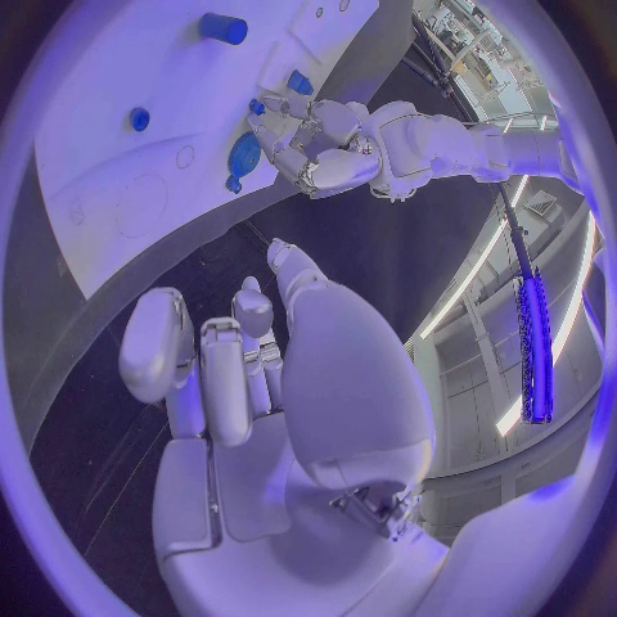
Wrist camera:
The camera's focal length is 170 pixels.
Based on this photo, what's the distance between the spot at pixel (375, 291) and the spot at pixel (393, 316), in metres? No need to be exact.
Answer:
0.21 metres.
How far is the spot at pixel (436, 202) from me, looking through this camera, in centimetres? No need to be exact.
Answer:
76 centimetres.
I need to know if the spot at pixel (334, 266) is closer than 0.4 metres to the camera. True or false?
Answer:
False.
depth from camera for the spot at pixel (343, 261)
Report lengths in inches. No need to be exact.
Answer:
40 inches.
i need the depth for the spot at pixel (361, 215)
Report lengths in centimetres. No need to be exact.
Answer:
89 centimetres.
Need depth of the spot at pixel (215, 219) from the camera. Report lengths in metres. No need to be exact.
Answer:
0.27 metres.
